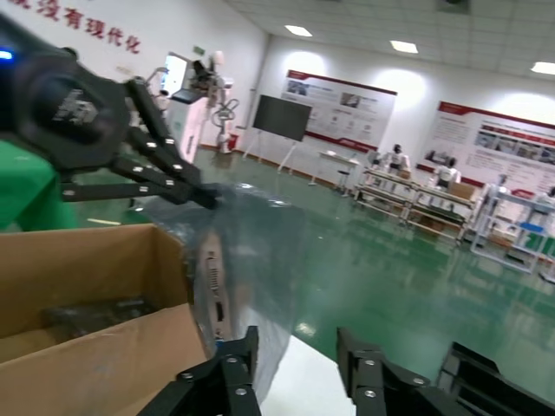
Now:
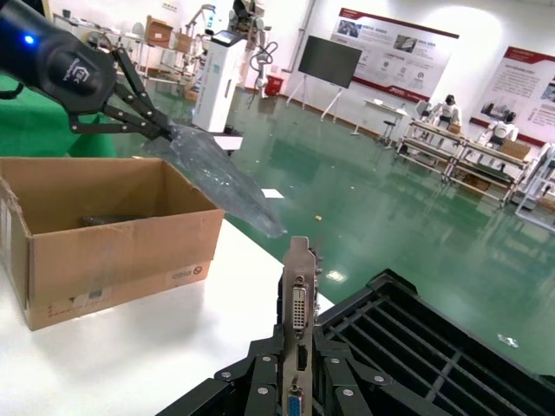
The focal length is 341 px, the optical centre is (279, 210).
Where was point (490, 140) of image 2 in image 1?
[438, 184]
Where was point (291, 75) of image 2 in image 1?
[246, 132]
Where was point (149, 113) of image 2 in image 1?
[177, 166]
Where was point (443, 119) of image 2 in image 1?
[393, 166]
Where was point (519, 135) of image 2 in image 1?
[462, 178]
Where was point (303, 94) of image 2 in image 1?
[258, 148]
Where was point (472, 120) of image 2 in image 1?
[418, 166]
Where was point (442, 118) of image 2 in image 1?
[392, 165]
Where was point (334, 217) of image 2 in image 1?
[307, 270]
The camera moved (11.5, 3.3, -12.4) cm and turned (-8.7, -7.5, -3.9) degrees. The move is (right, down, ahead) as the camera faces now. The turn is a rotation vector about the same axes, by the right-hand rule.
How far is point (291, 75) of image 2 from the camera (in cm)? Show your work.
Match in image 1: (246, 132)
Lens distortion: small
Without the rotation = (246, 132) rotated by (8.7, 7.5, 3.9) degrees = (298, 75)
Shift in x = 298 - 291 = 7 px, too small to triangulate
Depth by eye ≈ 742.6 cm
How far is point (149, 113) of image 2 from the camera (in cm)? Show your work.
Match in image 1: (177, 166)
Lens distortion: small
Without the rotation = (177, 166) rotated by (8.7, 7.5, 3.9) degrees = (227, 109)
Shift in x = 227 - 149 = 78 px
Pixels from centre = 227 - 279 = -52 px
Depth = (focal length · move right - pixels from centre · move ahead) / shift = (341 · 11.5 - (-52) · (-12.4)) / 78 = (3921.5 - 644.8) / 78 = 3276.7 / 78 = 42.0 cm
